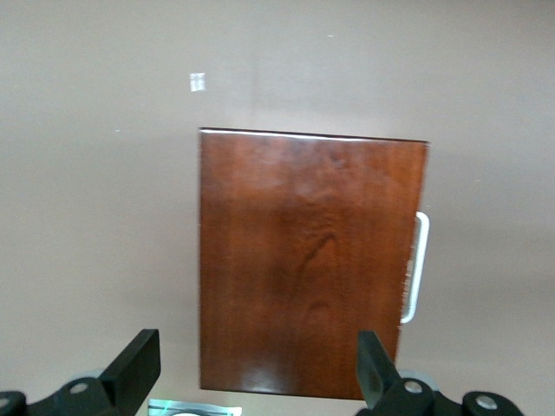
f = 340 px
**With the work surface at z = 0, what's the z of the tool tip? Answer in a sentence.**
I'd estimate 44.6 centimeters.

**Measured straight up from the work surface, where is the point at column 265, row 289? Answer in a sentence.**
It's 20.9 centimeters up.

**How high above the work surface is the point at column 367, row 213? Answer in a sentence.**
It's 20.9 centimeters up.

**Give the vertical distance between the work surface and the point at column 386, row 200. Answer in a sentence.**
It's 21.0 centimeters up.

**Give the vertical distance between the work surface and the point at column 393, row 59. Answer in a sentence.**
Its height is 0.0 centimeters.

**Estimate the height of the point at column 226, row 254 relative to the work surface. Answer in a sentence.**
Its height is 20.9 centimeters.

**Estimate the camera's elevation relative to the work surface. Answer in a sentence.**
The camera is at 59.3 centimeters.

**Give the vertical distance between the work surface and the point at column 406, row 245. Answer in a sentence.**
It's 20.9 centimeters up.

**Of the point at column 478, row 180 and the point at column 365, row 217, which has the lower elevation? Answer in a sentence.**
The point at column 478, row 180 is lower.

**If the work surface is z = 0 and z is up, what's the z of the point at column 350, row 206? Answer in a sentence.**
It's 20.9 centimeters up.

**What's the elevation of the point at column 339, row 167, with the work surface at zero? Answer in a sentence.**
Its height is 21.0 centimeters.

